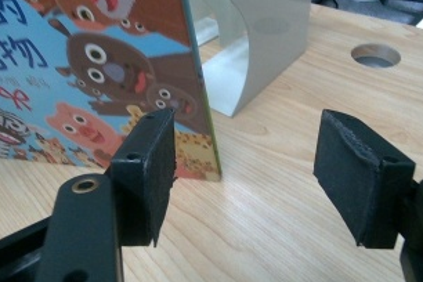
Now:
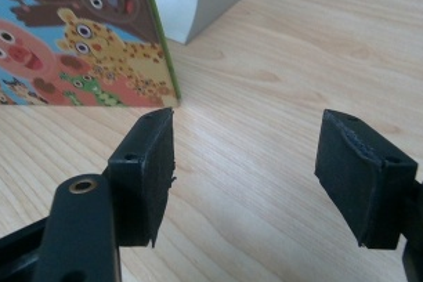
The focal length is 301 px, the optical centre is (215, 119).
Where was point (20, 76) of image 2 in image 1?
[83, 147]
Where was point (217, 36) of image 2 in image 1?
[261, 111]
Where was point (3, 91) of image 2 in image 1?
[66, 156]
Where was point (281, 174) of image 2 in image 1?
[326, 261]
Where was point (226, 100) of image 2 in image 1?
[270, 178]
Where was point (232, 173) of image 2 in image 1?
[279, 255]
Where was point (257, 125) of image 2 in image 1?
[301, 206]
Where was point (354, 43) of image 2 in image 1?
[392, 126]
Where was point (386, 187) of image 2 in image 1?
on the gripper
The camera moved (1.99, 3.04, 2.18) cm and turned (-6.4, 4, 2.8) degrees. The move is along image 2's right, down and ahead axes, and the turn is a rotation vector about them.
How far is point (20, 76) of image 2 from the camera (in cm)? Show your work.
Same point in image 1: (83, 147)
Lens distortion: small
With the camera's turn undone = (83, 147) rotated by (6.4, -4, -2.8) degrees = (59, 121)
Disparity in y = 121 - 76 = 45 px
Pixels from centre = 121 - 119 = 2 px
Depth = (focal length × move down - pixels from centre × move ahead) / disparity = (301 × 3.04 - 2 × 2.18) / 45 = (915.04 - 4.36) / 45 = 910.68 / 45 = 20.2 cm
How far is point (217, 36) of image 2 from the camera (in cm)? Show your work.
Same point in image 1: (261, 111)
Lens distortion: small
With the camera's turn undone = (261, 111) rotated by (6.4, -4, -2.8) degrees = (239, 76)
Disparity in y = 76 - 36 = 40 px
Pixels from centre = 76 - 119 = -43 px
Depth = (focal length × move down - pixels from centre × move ahead) / disparity = (301 × 3.04 - (-43) × 2.18) / 40 = (915.04 - (-93.74)) / 40 = 1008.78 / 40 = 25.2 cm
